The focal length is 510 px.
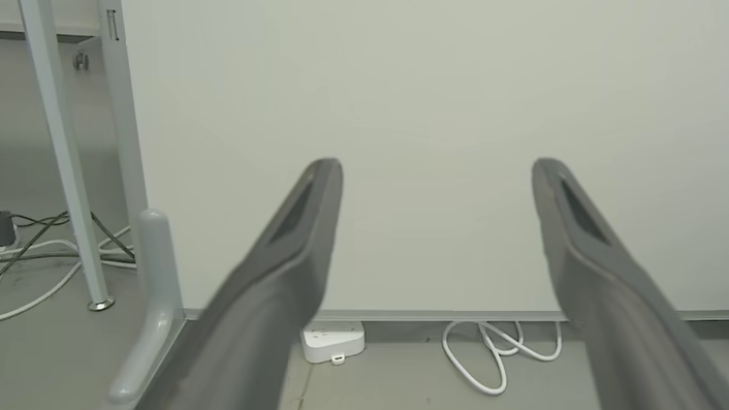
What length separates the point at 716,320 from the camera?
0.87 m

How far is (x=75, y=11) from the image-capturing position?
2.82 m

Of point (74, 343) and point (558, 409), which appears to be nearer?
point (558, 409)

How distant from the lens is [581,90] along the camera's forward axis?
619 millimetres

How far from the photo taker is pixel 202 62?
651 mm

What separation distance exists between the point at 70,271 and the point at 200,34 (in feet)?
2.09

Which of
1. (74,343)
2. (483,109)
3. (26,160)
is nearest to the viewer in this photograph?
(483,109)

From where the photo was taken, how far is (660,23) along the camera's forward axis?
566 mm

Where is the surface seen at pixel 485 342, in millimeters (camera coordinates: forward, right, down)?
(852, 203, 228)

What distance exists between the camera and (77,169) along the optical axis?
90.2cm

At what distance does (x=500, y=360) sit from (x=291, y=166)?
45.0 cm

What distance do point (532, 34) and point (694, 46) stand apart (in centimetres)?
21.9

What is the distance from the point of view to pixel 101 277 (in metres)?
0.96

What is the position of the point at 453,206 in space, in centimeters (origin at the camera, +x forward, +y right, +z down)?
(71.7, 12.8, 0.2)

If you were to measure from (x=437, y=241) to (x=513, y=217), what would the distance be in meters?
0.12

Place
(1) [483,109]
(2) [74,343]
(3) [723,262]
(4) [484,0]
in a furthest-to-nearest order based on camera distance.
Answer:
(2) [74,343], (3) [723,262], (1) [483,109], (4) [484,0]

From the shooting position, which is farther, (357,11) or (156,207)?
(156,207)

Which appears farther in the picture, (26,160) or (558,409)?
(26,160)

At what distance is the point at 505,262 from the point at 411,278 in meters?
0.14

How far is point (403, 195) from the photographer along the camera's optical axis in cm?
71.7

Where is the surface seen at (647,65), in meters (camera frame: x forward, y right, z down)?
(0.593, 0.369, -0.180)

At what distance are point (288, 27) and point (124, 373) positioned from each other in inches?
19.29

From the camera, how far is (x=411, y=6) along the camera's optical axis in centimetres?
59.1
